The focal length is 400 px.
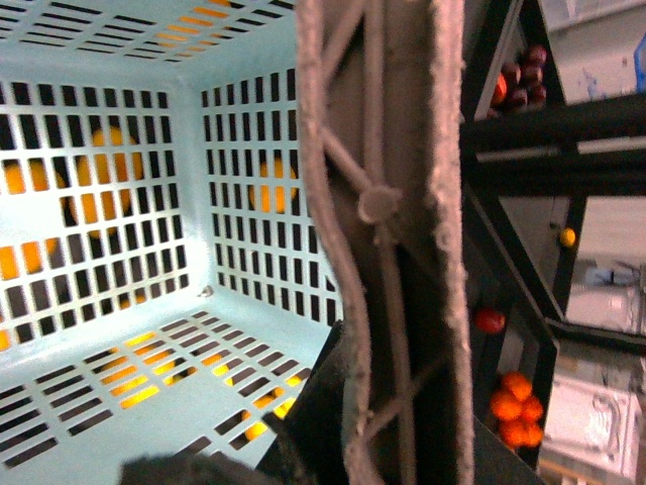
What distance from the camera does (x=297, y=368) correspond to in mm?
289

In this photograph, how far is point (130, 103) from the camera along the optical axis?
11.64 inches

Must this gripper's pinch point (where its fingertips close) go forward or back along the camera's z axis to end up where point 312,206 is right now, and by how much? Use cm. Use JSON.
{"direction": "back", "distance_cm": 2.7}

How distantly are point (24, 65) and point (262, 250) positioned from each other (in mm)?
191

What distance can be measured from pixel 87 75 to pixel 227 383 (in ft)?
0.75

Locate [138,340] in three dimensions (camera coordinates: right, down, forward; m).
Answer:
(-0.143, 0.072, 0.313)

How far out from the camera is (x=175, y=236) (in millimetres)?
344

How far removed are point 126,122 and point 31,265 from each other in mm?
115

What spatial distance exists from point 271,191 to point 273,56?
9.1cm

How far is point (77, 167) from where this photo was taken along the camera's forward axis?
0.27 meters

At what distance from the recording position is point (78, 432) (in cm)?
23.4

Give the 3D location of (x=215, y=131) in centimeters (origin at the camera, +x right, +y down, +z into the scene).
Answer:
(-8.2, -8.9, 31.0)

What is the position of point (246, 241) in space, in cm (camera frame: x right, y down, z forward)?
(-6.1, -0.4, 32.8)

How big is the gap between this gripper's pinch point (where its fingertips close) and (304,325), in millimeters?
218

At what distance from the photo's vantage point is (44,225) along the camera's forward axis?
10.54 inches

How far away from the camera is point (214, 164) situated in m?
0.32

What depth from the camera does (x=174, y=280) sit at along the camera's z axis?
1.148ft

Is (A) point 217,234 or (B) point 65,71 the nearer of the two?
(B) point 65,71

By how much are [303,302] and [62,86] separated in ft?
0.72

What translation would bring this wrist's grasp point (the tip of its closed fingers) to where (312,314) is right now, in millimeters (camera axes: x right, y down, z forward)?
(-18, 33, 206)

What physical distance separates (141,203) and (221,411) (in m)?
0.17

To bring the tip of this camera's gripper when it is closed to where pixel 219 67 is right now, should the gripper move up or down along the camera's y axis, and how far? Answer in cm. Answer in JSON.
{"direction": "up", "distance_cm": 14.8}

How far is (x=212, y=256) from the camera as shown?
1.167 ft
